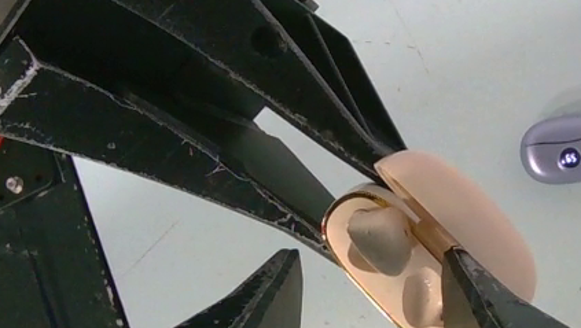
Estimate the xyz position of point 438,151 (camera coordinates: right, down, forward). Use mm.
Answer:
(115, -10, 445)

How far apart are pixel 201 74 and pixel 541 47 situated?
34.9 cm

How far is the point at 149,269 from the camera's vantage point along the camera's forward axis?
1.671 ft

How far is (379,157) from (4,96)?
9.1 centimetres

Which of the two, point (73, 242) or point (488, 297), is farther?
point (73, 242)

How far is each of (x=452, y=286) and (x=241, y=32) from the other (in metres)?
0.077

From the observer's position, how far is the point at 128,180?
1.732 feet

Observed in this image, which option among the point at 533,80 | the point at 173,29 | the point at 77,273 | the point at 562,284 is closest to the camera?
the point at 173,29

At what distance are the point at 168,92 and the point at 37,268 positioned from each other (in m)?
0.435

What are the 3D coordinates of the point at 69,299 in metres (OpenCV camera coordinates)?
(-0.185, 0.116, 0.527)

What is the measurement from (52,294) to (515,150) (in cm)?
40.4

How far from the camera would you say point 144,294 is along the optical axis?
50.7cm

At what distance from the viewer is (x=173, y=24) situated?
14.0 cm

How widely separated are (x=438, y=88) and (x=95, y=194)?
306 millimetres

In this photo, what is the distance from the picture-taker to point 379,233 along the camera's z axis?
154mm

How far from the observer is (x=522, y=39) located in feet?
1.429

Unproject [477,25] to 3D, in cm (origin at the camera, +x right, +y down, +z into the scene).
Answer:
(14.6, -10.8, 44.9)

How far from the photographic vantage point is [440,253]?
151 millimetres

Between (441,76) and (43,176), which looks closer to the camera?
(441,76)

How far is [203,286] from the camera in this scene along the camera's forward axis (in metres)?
0.491

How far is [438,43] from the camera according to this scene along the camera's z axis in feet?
1.498

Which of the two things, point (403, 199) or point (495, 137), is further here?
point (495, 137)

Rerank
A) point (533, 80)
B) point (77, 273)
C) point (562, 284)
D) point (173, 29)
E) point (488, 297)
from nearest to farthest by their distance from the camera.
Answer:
point (488, 297), point (173, 29), point (562, 284), point (533, 80), point (77, 273)
